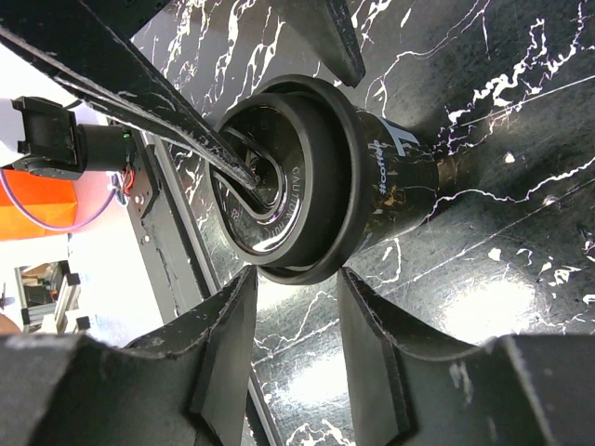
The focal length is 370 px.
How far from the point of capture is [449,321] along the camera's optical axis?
0.683 feet

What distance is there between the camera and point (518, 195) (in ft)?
0.581

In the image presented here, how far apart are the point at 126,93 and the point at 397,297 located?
0.189 metres

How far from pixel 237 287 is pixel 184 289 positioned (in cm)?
35.1

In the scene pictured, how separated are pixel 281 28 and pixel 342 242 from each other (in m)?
0.225

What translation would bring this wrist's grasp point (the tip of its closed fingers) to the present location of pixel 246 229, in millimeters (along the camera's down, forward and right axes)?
(-18, 9, -22)

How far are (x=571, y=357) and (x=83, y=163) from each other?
0.532 metres

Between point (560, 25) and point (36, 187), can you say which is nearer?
point (560, 25)

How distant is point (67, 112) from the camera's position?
0.439 metres

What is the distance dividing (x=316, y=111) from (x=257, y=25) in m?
0.217

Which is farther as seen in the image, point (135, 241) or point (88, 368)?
point (135, 241)

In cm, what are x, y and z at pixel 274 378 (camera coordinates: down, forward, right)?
(13.9, 33.3, -2.4)

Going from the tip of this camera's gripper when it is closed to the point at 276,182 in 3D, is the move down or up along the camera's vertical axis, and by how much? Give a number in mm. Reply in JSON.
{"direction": "up", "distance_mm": 37}

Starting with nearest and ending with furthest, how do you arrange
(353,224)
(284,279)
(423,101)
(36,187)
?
(353,224)
(284,279)
(423,101)
(36,187)

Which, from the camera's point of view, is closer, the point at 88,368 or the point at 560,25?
the point at 88,368

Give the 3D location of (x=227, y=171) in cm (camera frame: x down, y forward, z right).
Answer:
(-2.1, 13.9, -2.8)

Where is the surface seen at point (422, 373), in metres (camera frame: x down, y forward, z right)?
(0.018, 0.045, 0.015)

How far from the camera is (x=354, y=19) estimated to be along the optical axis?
23.6 centimetres

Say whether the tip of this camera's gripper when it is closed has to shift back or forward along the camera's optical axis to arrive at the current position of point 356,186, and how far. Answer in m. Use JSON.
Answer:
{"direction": "back", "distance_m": 0.021}

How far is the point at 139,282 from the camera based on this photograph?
546mm

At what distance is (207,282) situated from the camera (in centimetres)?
41.2

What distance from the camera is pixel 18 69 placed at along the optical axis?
0.666m

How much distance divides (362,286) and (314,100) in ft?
0.240

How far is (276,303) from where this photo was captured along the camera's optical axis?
0.321 m

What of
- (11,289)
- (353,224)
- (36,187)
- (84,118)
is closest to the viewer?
(353,224)

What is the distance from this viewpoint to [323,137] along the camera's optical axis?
13.0 cm

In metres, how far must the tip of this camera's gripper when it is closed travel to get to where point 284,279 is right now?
0.008
